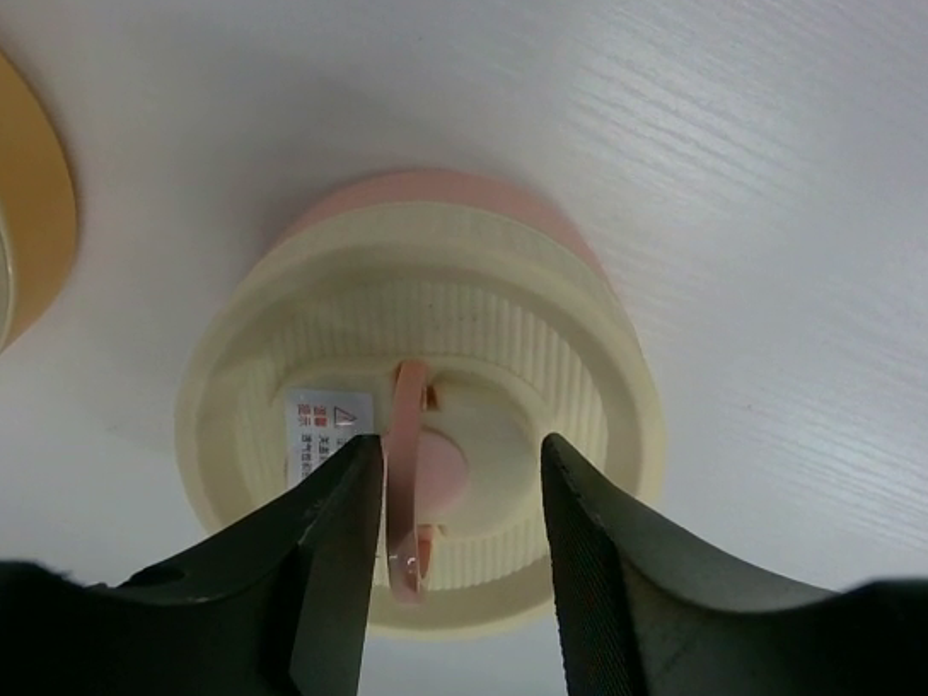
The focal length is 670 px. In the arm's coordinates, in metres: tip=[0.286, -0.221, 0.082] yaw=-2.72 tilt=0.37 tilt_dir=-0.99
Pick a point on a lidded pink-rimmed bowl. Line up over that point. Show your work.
Lidded pink-rimmed bowl: at (427, 195)
Where the gripper would land: (458, 431)
Gap right in the picture ~ -0.009 m
Gap up in the picture ~ 0.048 m
Picture right, in the arm's axes = (cos(yaw), sin(yaw)) = (cos(-2.72), sin(-2.72)) = (-0.912, -0.409)
Picture up, in the arm's axes = (-sin(yaw), cos(yaw)) = (0.409, -0.912)
Move = gap right * picture right + gap up * picture up = -0.009 * (-0.912, -0.409) + 0.048 * (0.409, -0.912) = (0.028, -0.040) m
New position = tip + move = (0.286, -0.221) + (0.028, -0.040) = (0.314, -0.261) m
Distance to move = sqrt(0.028**2 + (-0.040)**2) = 0.049 m
Lined up already (within 0.02 m)? 0.049 >= 0.02, so no
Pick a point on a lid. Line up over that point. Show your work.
Lid: at (546, 338)
Where the gripper would land: (458, 431)
Gap right in the picture ~ 0.019 m
Gap up in the picture ~ 0.025 m
Picture right, in the arm's axes = (cos(yaw), sin(yaw)) = (cos(-2.72), sin(-2.72)) = (-0.912, -0.409)
Picture up, in the arm's axes = (-sin(yaw), cos(yaw)) = (0.409, -0.912)
Move = gap right * picture right + gap up * picture up = 0.019 * (-0.912, -0.409) + 0.025 * (0.409, -0.912) = (-0.007, -0.031) m
New position = tip + move = (0.286, -0.221) + (-0.007, -0.031) = (0.279, -0.252) m
Distance to move = sqrt((-0.007)**2 + (-0.031)**2) = 0.032 m
Lined up already (within 0.02 m)? 0.032 >= 0.02, so no
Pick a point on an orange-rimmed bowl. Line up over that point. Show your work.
Orange-rimmed bowl: at (4, 150)
Where the gripper would land: (458, 431)
Gap right in the picture ~ -0.109 m
Gap up in the picture ~ 0.059 m
Picture right, in the arm's axes = (cos(yaw), sin(yaw)) = (cos(-2.72), sin(-2.72)) = (-0.912, -0.409)
Picture up, in the arm's axes = (-sin(yaw), cos(yaw)) = (0.409, -0.912)
Move = gap right * picture right + gap up * picture up = -0.109 * (-0.912, -0.409) + 0.059 * (0.409, -0.912) = (0.124, -0.009) m
New position = tip + move = (0.286, -0.221) + (0.124, -0.009) = (0.410, -0.230) m
Distance to move = sqrt(0.124**2 + (-0.009)**2) = 0.124 m
Lined up already (within 0.02 m)? 0.124 >= 0.02, so no
